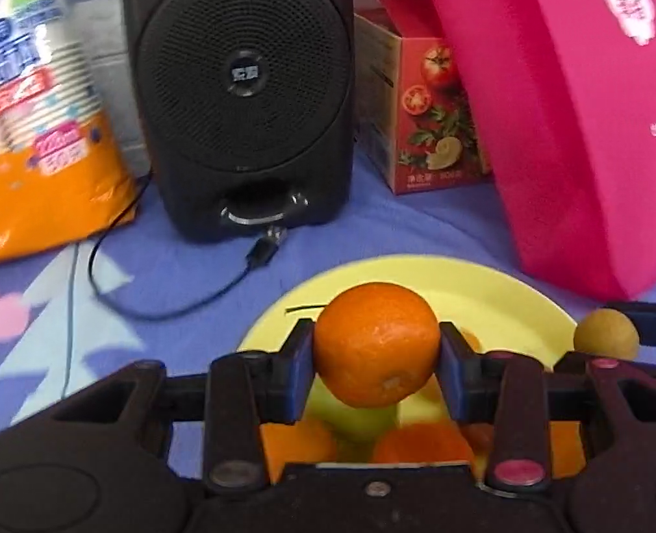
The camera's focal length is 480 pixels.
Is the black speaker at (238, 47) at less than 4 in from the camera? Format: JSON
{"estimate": false}
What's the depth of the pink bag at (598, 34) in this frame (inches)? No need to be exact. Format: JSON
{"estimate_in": 8}
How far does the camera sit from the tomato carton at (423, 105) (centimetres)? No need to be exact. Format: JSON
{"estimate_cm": 29}
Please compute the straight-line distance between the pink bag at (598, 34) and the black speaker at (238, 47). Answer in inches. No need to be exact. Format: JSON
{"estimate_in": 8}
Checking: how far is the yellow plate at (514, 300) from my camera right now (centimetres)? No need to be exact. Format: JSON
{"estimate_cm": 25}
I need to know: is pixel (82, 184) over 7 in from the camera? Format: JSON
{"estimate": true}
